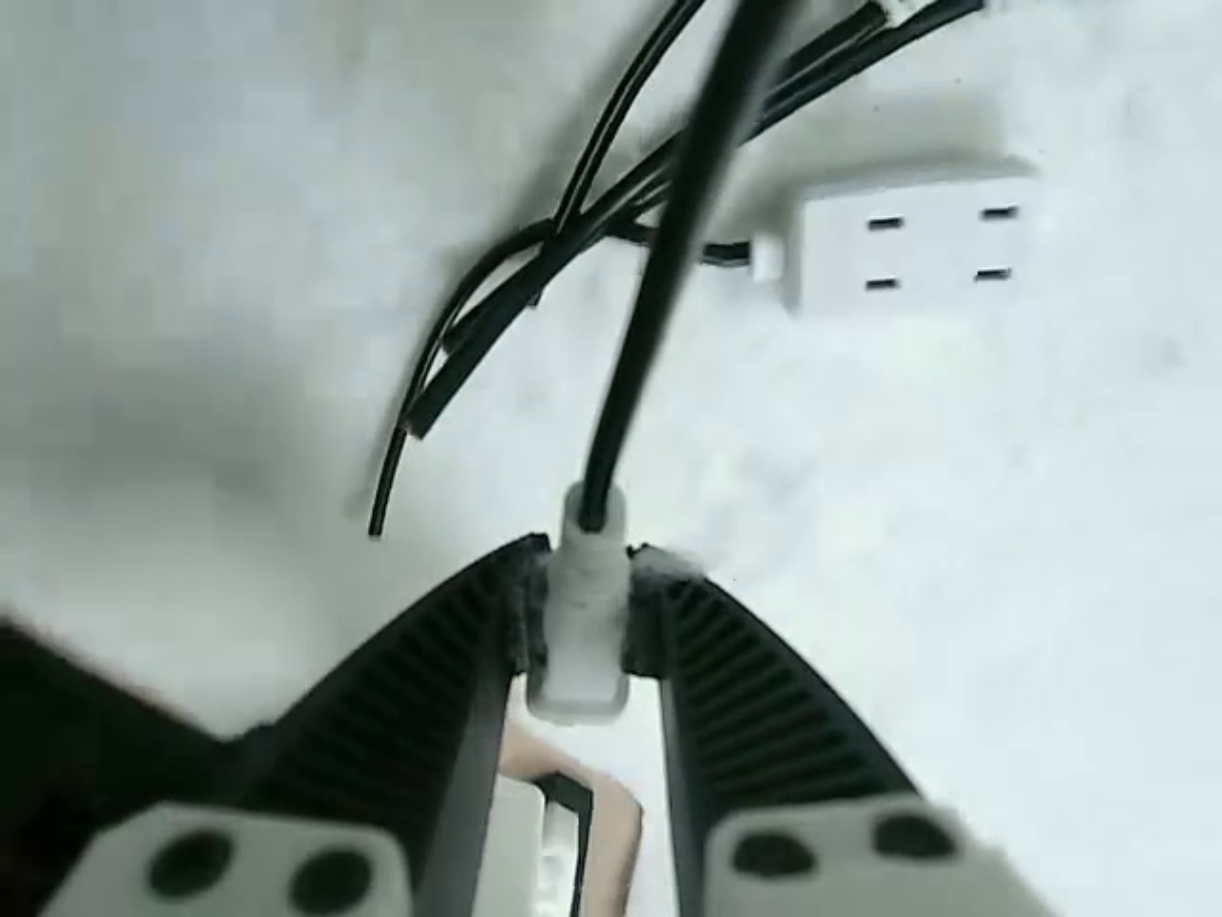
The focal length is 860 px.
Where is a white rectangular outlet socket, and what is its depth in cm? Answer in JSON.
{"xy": [898, 239], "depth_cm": 17.2}
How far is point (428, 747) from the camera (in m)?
0.09
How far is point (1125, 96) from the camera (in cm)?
18.0
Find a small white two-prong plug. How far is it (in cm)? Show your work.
Position in the image: (581, 640)
Endpoints: (544, 602), (628, 610)
Apparent size = sqrt((628 - 544)^2 + (610 - 602)^2) = 84 px
True size ≈ 1.2 cm
Distance = focal length * true size / apparent size = 860 * 1.2 / 84 = 12.3 cm
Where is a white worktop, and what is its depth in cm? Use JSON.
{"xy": [191, 232], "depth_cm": 19.1}
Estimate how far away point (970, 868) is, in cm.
7.3
